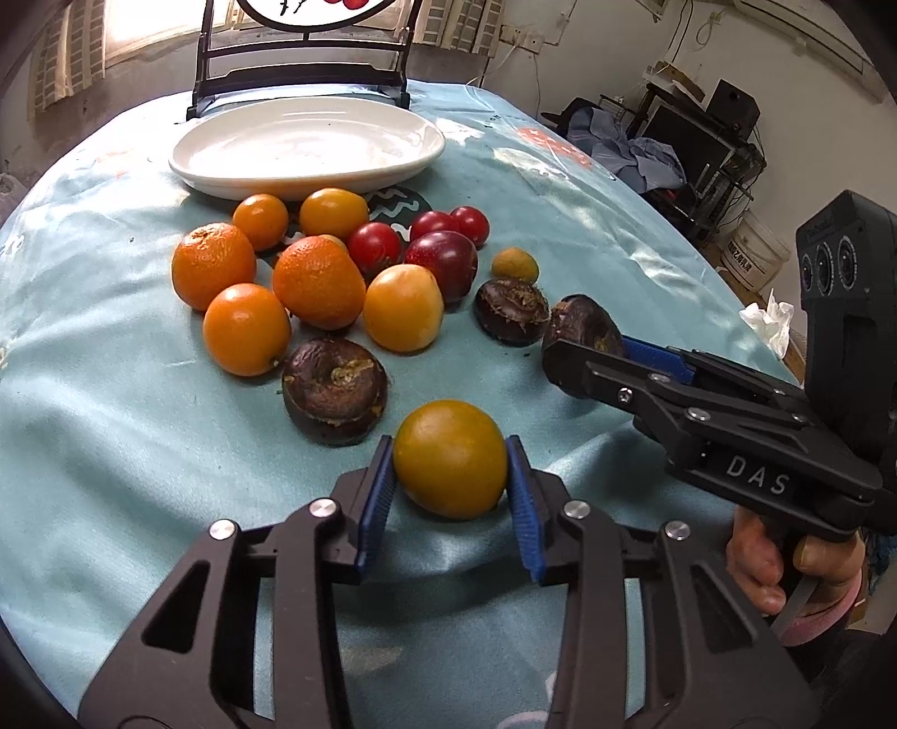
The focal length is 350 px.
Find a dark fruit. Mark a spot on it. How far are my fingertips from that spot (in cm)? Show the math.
Where the fingertips would meet: pixel (448, 445), depth: about 13.1 cm
Dark fruit: pixel (334, 383), depth: about 12.1 cm
Forward = object depth - fingertip depth = 12.1 - 13.1 = -1.0 cm
Right of the fingertips: about -4.1 cm
Down from the fingertips: about -2.5 cm
Distance = sqrt(forward^2 + right^2 + down^2) = sqrt((-1.0)^2 + (-4.1)^2 + (-2.5)^2) = 4.9 cm
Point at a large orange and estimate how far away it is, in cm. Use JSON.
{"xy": [315, 279], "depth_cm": 12.8}
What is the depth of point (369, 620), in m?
0.09
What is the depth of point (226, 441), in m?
0.11
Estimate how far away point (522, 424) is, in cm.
15.1
